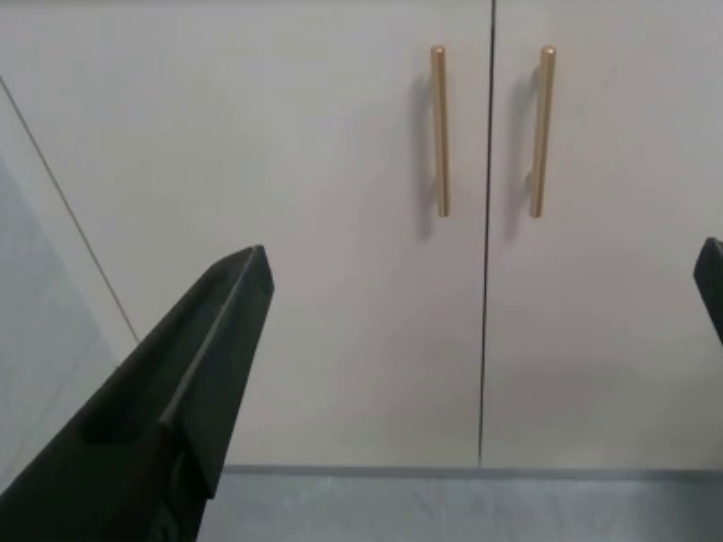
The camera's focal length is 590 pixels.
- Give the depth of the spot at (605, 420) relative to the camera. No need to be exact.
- 70 cm.
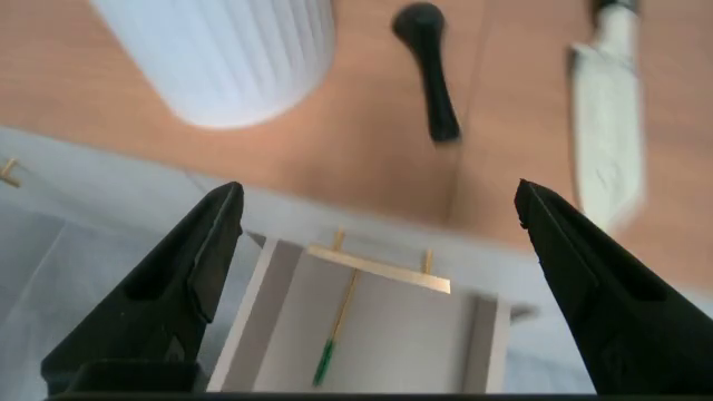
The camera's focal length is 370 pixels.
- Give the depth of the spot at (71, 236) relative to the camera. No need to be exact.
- 113 cm.
